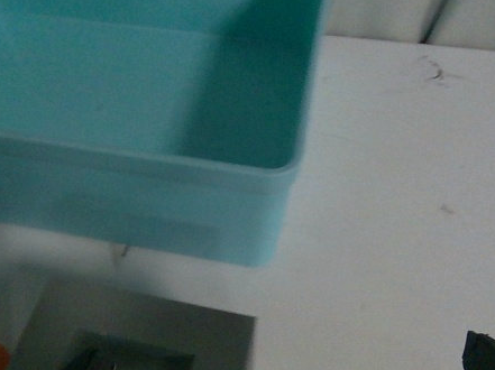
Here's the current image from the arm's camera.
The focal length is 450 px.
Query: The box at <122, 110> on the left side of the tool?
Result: yes
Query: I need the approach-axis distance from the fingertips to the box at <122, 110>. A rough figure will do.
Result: 271 millimetres along the approach axis.
